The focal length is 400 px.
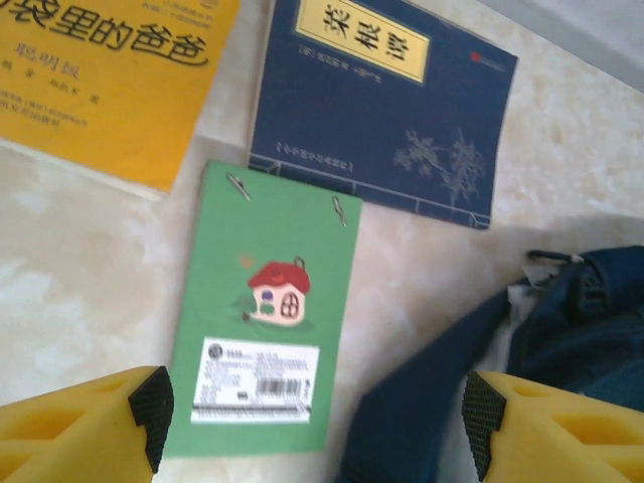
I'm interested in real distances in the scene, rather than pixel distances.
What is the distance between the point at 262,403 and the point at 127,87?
0.17 metres

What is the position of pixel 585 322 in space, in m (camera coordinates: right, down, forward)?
(0.185, 0.053, 0.269)

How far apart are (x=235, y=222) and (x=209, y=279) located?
0.03 metres

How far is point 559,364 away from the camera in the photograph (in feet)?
0.81

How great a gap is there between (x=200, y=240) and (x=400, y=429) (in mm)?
146

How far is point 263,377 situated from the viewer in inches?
8.18

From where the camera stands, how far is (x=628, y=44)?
0.39 m

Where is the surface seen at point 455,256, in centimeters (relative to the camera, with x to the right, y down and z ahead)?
(10.1, 0.8, 28.7)

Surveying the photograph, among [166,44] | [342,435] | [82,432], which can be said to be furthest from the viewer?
[342,435]

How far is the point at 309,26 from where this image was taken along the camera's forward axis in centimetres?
23.2

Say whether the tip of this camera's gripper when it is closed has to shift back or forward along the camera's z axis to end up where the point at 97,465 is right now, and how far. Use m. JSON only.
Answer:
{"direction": "back", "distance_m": 0.029}

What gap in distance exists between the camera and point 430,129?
268 millimetres

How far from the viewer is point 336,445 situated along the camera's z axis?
240 mm

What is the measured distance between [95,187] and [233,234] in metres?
0.07

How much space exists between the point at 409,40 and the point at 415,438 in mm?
244

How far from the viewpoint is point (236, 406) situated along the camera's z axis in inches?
7.94

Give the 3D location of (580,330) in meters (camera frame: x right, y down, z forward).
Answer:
(0.173, 0.056, 0.255)

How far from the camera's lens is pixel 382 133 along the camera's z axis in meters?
0.25

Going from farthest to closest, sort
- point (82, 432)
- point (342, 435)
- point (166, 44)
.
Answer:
point (342, 435), point (166, 44), point (82, 432)

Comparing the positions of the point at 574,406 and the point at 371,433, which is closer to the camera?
the point at 574,406

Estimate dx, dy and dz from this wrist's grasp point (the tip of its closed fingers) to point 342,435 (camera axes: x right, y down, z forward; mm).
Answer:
(16, 83, 149)

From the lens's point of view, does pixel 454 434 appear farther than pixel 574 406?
Yes

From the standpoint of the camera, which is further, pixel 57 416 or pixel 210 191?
pixel 210 191

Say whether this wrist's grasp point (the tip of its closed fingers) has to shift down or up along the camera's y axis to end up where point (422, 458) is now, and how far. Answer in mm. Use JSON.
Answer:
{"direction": "down", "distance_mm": 74}

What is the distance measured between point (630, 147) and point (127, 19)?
45.4cm

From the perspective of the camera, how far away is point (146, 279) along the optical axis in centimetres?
19.9

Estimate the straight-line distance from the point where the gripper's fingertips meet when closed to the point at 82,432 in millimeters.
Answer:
49
